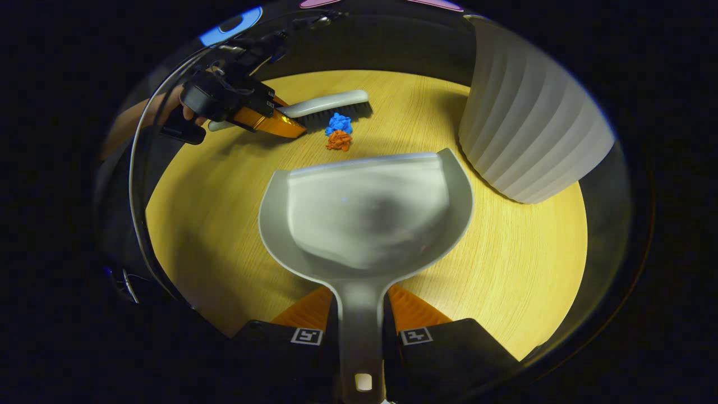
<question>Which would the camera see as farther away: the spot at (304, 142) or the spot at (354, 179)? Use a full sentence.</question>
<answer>Between the spot at (304, 142) and the spot at (354, 179), the object deeper in the scene is the spot at (304, 142).</answer>
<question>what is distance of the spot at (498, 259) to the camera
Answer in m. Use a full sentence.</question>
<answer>From the lens, the spot at (498, 259) is about 0.153 metres away.</answer>
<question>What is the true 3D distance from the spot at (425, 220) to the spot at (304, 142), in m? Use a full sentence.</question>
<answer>The 3D distance between the spot at (425, 220) and the spot at (304, 142) comes to 0.222 metres.</answer>
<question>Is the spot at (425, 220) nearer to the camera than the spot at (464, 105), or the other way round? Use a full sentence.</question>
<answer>Between the spot at (464, 105) and the spot at (425, 220), the one more in the foreground is the spot at (425, 220).</answer>
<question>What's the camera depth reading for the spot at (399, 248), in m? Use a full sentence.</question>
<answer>The distance between the lens and the spot at (399, 248) is 0.158 metres.</answer>
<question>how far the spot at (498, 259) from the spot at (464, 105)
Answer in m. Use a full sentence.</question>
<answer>In the real scene, the spot at (498, 259) and the spot at (464, 105) are separated by 0.339 metres, point to point.</answer>
